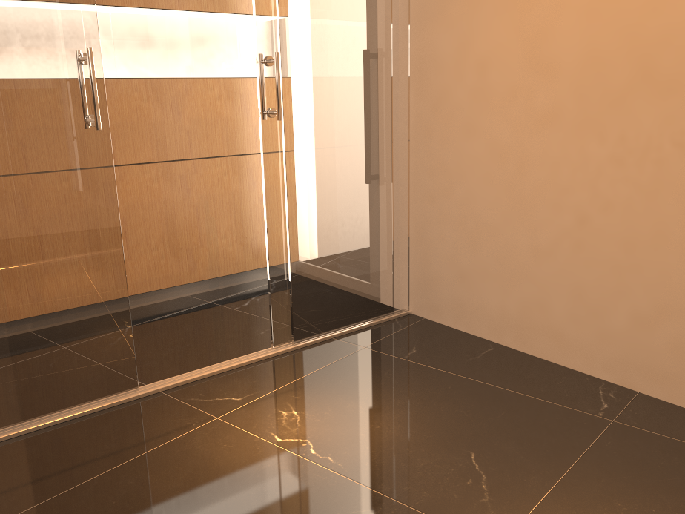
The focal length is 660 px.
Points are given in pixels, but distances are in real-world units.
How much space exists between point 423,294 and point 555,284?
941 mm

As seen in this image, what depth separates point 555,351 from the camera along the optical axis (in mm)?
3277

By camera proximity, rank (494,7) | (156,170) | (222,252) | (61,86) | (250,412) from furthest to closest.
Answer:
(222,252) → (156,170) → (494,7) → (250,412) → (61,86)

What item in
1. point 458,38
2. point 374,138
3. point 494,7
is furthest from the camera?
point 374,138

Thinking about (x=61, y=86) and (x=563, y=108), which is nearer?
(x=61, y=86)

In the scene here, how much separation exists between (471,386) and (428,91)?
1644 millimetres

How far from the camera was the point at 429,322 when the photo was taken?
3.92 metres

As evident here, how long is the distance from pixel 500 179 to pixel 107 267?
1948 mm

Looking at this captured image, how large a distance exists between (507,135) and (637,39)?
76 cm

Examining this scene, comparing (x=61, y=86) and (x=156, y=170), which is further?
(x=156, y=170)

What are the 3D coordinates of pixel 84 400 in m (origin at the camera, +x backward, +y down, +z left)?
(-2.92, 0.63, 1.14)

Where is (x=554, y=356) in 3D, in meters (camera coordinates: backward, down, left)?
(-3.29, 0.50, -1.07)

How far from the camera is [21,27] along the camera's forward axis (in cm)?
251

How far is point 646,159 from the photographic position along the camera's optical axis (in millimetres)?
2747

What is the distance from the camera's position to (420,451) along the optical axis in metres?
2.52

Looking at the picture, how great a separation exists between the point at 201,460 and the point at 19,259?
1.08 m

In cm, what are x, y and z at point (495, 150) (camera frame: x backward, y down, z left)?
(-336, -55, -78)

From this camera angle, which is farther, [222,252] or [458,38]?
[222,252]

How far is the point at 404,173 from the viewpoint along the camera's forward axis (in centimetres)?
384

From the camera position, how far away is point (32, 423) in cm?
279

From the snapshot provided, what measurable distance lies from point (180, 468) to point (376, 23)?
2426 mm

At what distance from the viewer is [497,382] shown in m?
3.10

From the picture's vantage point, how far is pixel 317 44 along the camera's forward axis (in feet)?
10.9
